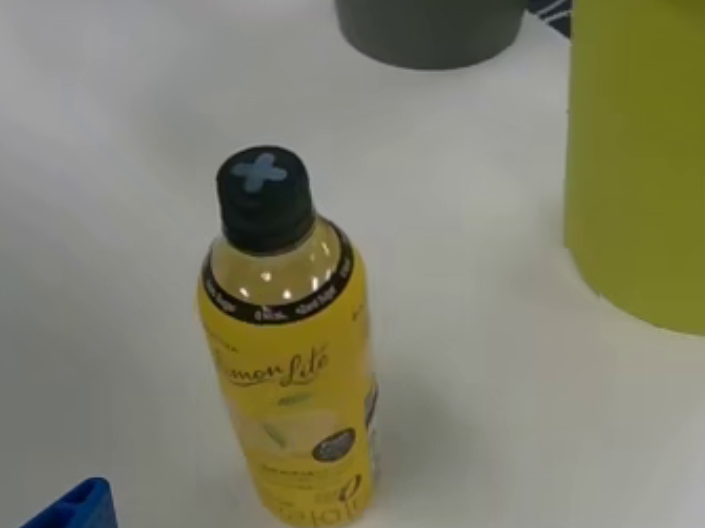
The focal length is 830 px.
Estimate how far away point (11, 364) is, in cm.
46.5
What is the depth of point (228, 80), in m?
0.655
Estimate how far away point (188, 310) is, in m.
0.497
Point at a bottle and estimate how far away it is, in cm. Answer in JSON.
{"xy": [289, 343], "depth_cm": 29.0}
